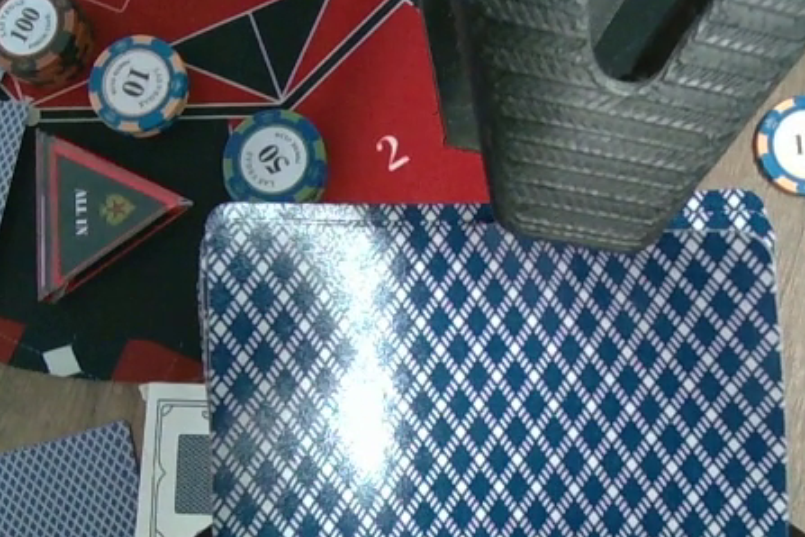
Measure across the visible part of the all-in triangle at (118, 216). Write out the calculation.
Real span: about 5.6 cm
Edges: (38, 216), (179, 216)
Apparent span = 179 - 38 = 141 px
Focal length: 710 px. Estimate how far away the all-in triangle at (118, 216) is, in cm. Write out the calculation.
Depth = focal length * real span / apparent span = 710 * 5.6 / 141 = 28.2 cm
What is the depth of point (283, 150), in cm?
27.2
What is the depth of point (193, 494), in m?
0.256
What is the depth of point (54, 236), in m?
0.280
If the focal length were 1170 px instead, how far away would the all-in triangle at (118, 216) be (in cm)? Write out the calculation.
Depth = focal length * real span / apparent span = 1170 * 5.6 / 141 = 46.5 cm
